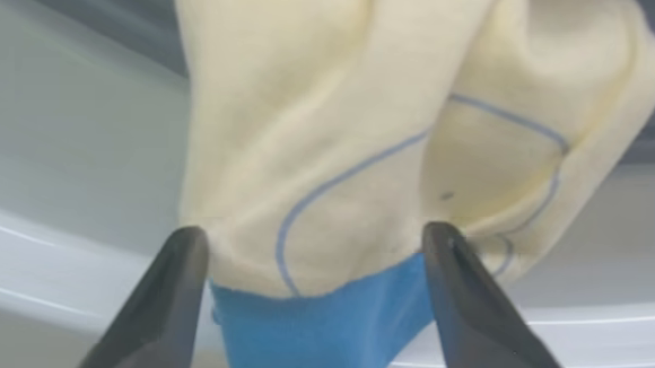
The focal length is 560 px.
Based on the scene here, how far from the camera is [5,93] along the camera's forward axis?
0.357 ft

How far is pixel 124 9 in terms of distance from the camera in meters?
0.096

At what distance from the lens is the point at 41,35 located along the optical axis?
99 millimetres

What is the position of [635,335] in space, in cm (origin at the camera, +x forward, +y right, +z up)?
(15.6, 8.3, -4.1)

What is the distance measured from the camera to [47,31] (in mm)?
98

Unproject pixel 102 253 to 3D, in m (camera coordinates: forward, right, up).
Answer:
(0.146, -0.060, -0.018)

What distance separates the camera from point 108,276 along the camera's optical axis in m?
0.146

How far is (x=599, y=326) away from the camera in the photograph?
0.530ft

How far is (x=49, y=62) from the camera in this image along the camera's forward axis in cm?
10.3

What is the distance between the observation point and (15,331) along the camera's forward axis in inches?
5.76

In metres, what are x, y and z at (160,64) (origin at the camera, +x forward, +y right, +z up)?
(0.104, -0.032, 0.023)

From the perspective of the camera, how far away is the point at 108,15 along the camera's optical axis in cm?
9.6
